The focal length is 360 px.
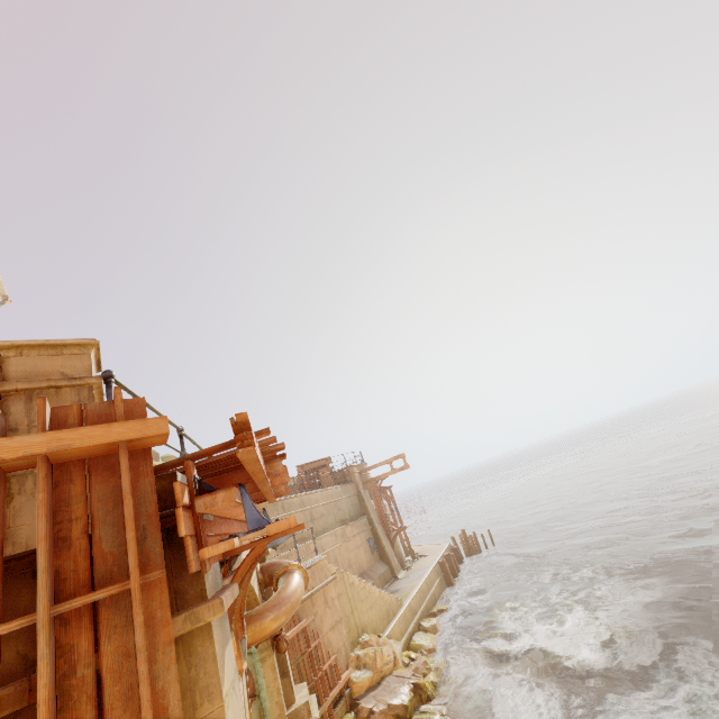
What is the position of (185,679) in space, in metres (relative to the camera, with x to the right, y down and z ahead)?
(-1.12, 2.06, 2.32)

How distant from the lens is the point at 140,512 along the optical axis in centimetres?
252

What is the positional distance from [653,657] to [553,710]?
3648 millimetres

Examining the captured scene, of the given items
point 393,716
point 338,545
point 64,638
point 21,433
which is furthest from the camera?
point 338,545

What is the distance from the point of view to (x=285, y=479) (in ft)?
15.8

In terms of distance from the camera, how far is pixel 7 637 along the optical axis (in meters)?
2.04

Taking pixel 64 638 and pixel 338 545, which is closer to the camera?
pixel 64 638

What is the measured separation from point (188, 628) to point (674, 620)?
1679 cm

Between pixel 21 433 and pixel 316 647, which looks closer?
pixel 21 433

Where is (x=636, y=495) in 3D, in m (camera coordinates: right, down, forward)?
(23.87, 11.76, 30.98)

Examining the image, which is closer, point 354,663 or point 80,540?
point 80,540

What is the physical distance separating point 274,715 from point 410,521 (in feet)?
258

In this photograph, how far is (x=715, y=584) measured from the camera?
13672 mm

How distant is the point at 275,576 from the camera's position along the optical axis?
7.49 m

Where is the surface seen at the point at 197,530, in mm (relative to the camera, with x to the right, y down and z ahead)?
(-1184, 1249, 2621)

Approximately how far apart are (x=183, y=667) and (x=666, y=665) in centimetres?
1426

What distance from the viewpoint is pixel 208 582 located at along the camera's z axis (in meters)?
2.69

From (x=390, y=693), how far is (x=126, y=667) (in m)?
11.7

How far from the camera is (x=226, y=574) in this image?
14.0 feet

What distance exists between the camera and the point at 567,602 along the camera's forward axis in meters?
15.2

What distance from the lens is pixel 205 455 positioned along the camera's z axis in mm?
3000

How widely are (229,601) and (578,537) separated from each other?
29980mm

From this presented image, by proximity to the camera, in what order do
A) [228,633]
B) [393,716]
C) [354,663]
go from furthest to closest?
[354,663] > [393,716] > [228,633]
